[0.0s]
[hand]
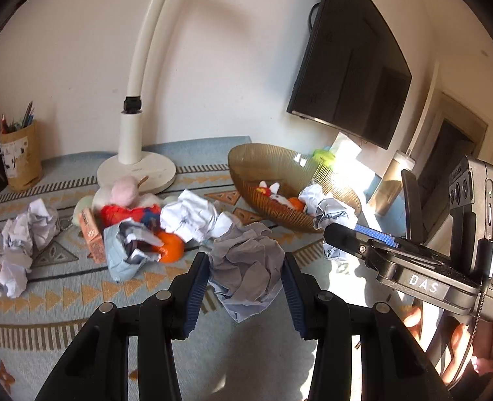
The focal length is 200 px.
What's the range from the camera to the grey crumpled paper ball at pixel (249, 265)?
0.110 m.
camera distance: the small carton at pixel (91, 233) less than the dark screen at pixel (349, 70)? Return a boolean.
True
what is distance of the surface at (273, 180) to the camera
0.459 m.
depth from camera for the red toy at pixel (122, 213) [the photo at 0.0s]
0.208 m.
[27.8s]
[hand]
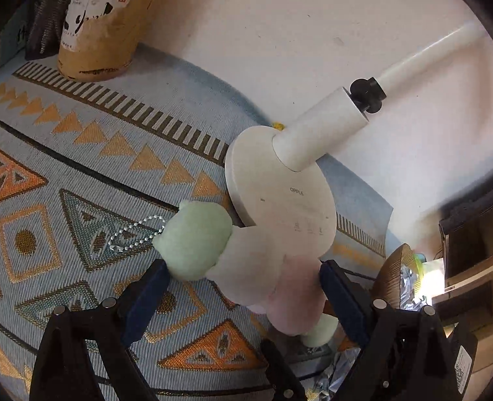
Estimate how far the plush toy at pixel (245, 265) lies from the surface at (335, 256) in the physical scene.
0.172 m.
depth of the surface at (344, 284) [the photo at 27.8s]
0.083 m.
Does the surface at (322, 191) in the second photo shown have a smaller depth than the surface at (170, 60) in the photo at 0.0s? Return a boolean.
True
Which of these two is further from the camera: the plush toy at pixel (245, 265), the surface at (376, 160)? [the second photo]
The surface at (376, 160).
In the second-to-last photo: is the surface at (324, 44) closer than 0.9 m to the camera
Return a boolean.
True
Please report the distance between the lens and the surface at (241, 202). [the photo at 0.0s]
0.356 m.
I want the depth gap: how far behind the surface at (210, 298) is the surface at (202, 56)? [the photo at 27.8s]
0.061 m.
